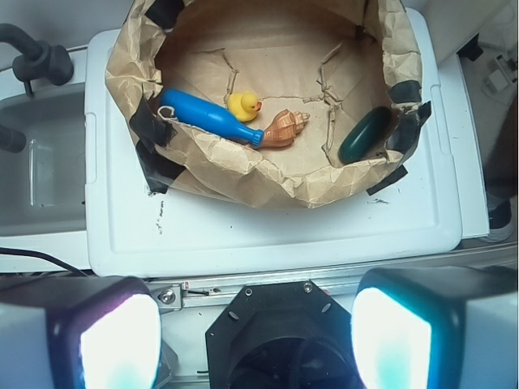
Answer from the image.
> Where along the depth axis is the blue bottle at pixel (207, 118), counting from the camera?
About 274 millimetres
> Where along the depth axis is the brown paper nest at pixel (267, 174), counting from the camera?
About 189 millimetres
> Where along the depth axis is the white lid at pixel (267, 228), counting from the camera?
About 289 millimetres
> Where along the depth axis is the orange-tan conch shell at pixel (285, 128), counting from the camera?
About 278 millimetres
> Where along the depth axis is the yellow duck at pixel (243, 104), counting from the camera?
About 286 millimetres
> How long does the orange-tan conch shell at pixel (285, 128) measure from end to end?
About 47 millimetres
